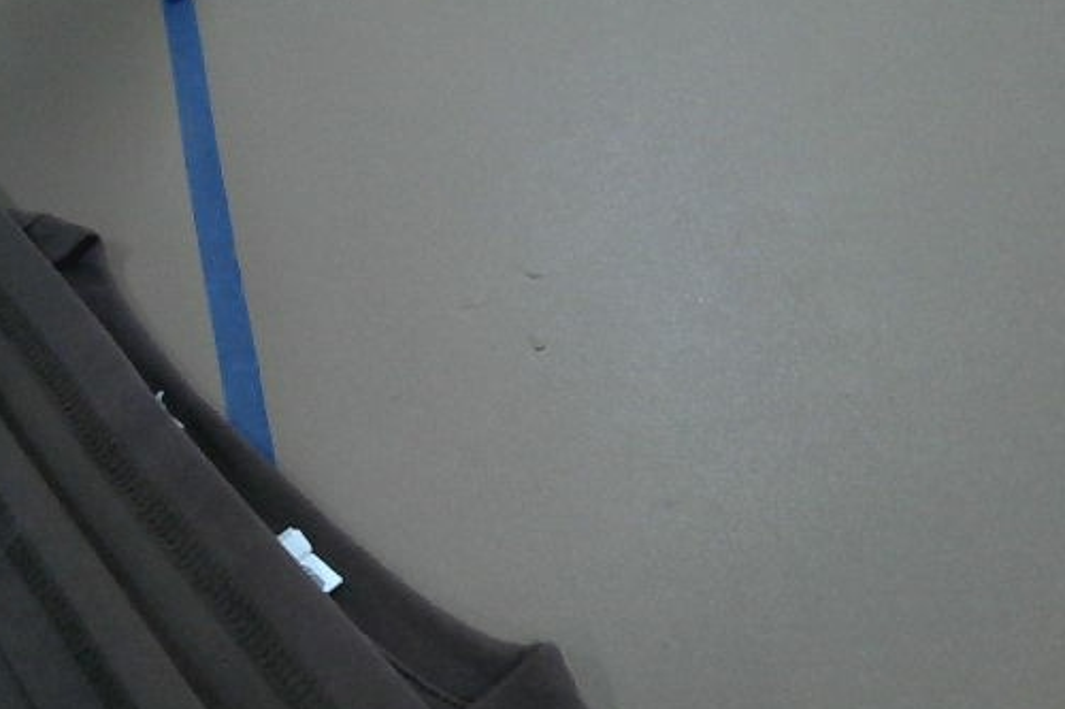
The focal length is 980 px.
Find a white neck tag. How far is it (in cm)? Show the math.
Pixel: (309, 567)
Opposite edges: (284, 531), (336, 591)
Size in pixels = sqrt((336 - 284)^2 + (591 - 531)^2) = 79 px
Real size: about 1.9 cm
Depth = focal length * real size / size in pixels = 980 * 1.9 / 79 = 23.6 cm
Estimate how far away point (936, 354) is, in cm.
22.6
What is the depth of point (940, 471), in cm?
21.5
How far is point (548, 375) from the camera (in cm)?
23.9
